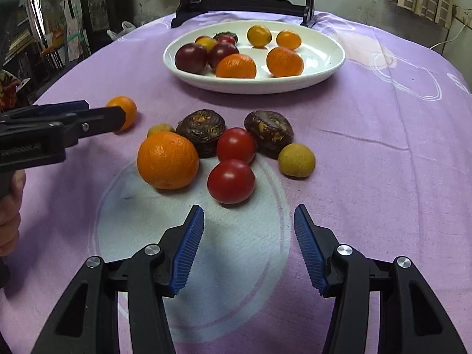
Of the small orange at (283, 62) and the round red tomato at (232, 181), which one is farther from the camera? the small orange
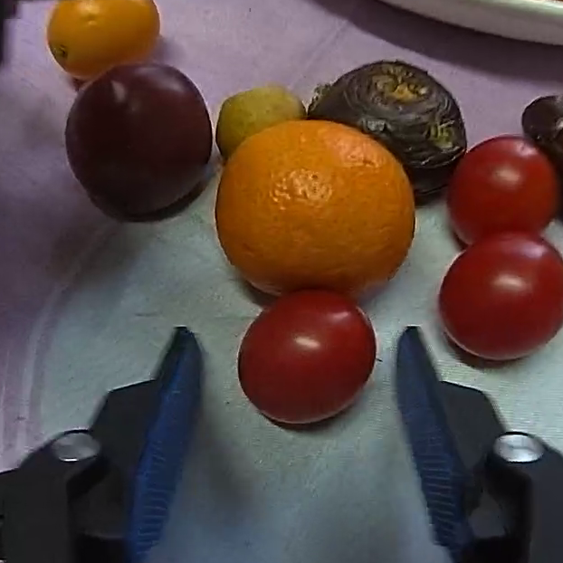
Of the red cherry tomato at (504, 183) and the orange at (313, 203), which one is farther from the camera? the red cherry tomato
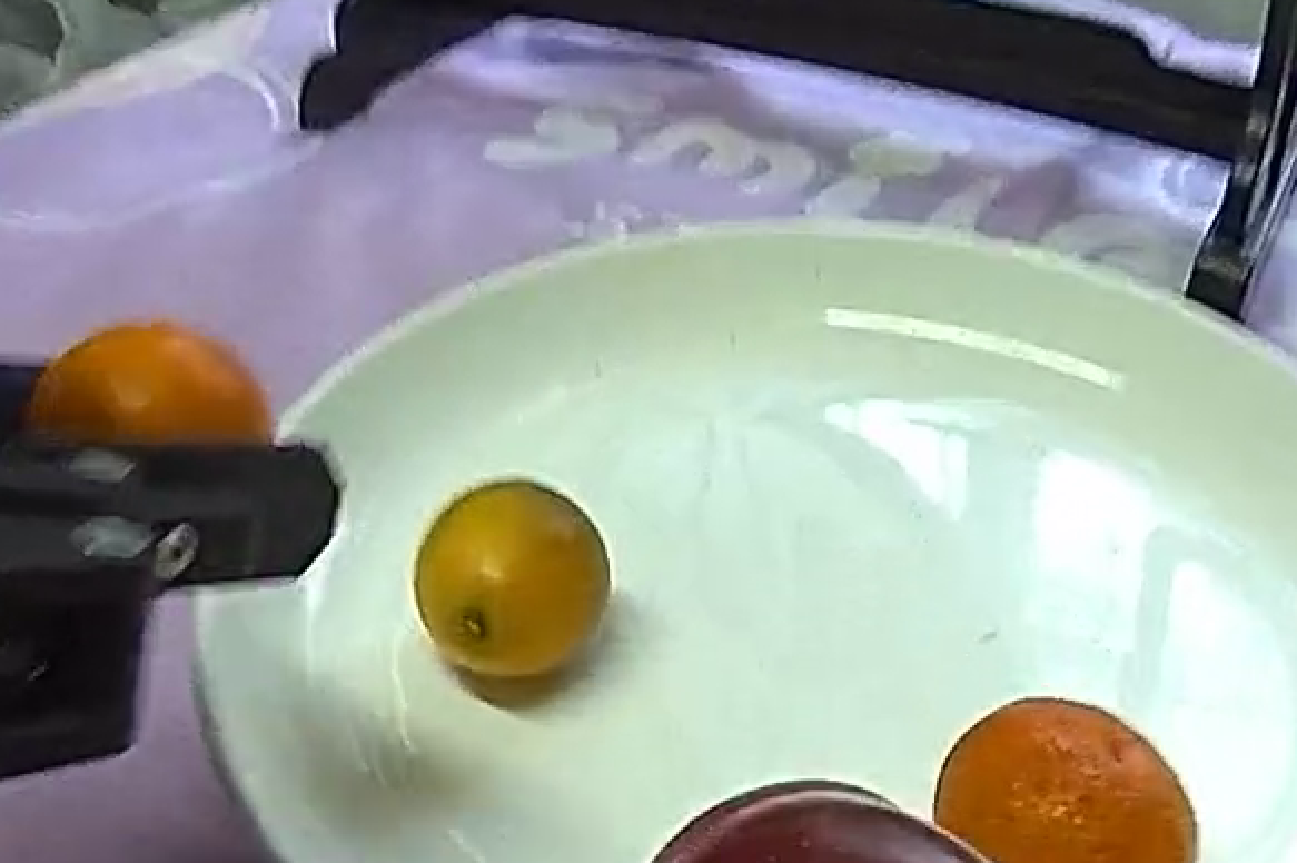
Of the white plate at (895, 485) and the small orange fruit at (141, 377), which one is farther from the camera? the white plate
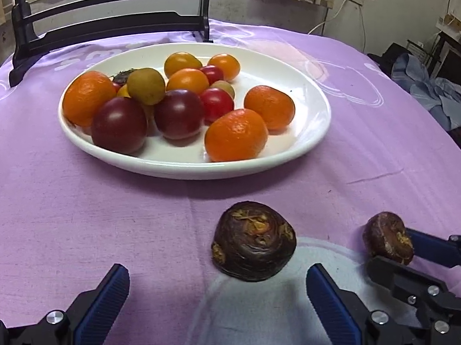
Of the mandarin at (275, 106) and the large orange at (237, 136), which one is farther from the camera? the mandarin
